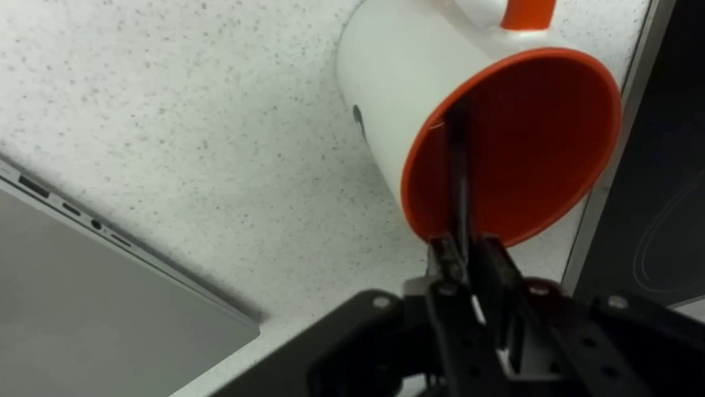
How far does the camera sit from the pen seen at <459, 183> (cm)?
Around 17.7 cm

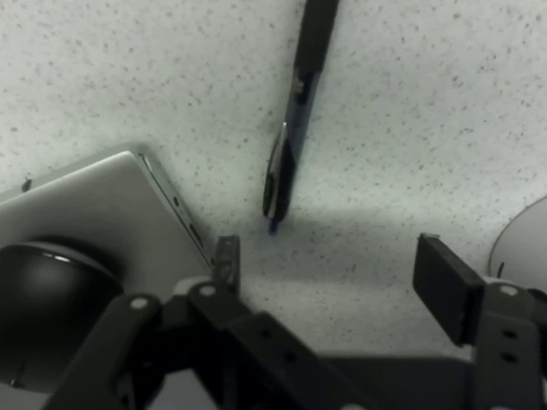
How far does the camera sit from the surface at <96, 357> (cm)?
Around 9.0 cm

